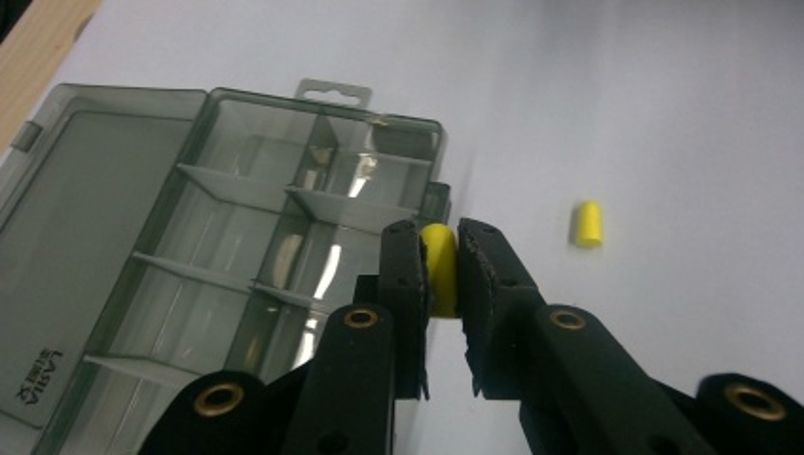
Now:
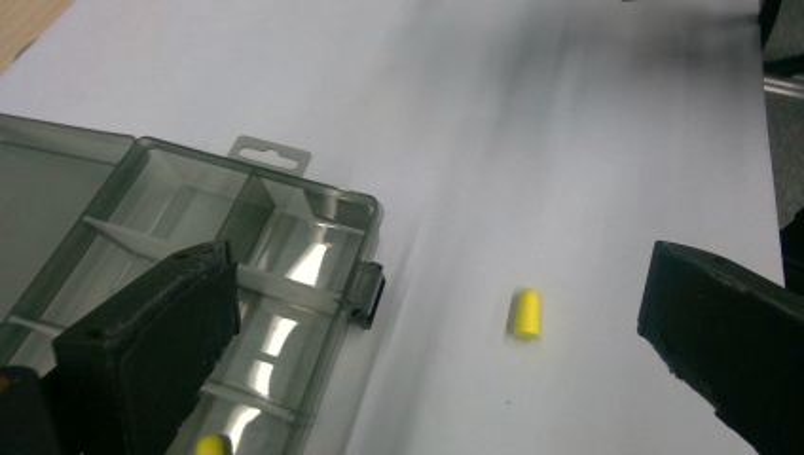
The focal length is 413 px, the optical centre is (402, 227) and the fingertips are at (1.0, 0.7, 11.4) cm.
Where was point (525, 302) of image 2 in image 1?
[586, 212]
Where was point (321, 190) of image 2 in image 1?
[386, 121]
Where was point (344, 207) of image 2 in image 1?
[407, 137]
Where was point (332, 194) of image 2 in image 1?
[398, 124]
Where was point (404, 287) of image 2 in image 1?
[468, 207]
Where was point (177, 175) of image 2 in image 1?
[245, 125]
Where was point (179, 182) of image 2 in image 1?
[246, 133]
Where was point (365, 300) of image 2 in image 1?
[438, 217]
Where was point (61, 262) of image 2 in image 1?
[164, 205]
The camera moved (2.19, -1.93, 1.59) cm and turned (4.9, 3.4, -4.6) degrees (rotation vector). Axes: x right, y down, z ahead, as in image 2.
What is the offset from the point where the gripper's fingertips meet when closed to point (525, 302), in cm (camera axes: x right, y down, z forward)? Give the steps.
Match in image 1: (586, 212)
Lens distortion: small
Without the rotation = (586, 212) rotated by (-4.9, -3.4, 4.6) degrees = (557, 261)
Parallax in y = 261 − 302 = -41 px
Pixels from centre = 261 − 227 = 34 px
Depth = (focal length × move down − pixels from centre × move ahead) / parallax = (413 × (-1.93) − 34 × 1.59) / (-41) = (-797.09 − 54.06) / (-41) = -851.15 / (-41) = 20.8 cm
Right of the camera = (x − centre x) × depth / focal length = (525 − 402) × 20.8 / 413 = 6.2 cm
Down from the camera = (y − centre y) × depth / focal length = (302 − 227) × 20.8 / 413 = 3.8 cm
From the fingertips = (right, down, depth) − fingertips = (6.2, 3.8, 20.8) − (1.0, 0.7, 11.4) = (5.2, 3.1, 9.4) cm
Between the fingers? no
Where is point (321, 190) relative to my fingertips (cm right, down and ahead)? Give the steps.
Match in image 1: (386, 121)
Lens distortion: small
Without the rotation = (386, 121) rotated by (-4.9, -3.4, 4.6) degrees = (369, 156)
Parallax in x = 369 − 321 = 48 px
Pixels from centre = 369 − 402 = -33 px
Depth = (focal length × move right − pixels from centre × move ahead) / parallax = (413 × 2.19 − (-33) × 1.59) / 48 = (904.47 − (-52.47)) / 48 = 956.94 / 48 = 19.9 cm
Right of the camera = (x − centre x) × depth / focal length = (321 − 402) × 19.9 / 413 = -3.9 cm
Down from the camera = (y − centre y) × depth / focal length = (190 − 227) × 19.9 / 413 = -1.8 cm
From the fingertips = (right, down, depth) − fingertips = (-3.9, -1.8, 19.9) − (1.0, 0.7, 11.4) = (-4.9, -2.5, 8.5) cm
Between the fingers? no
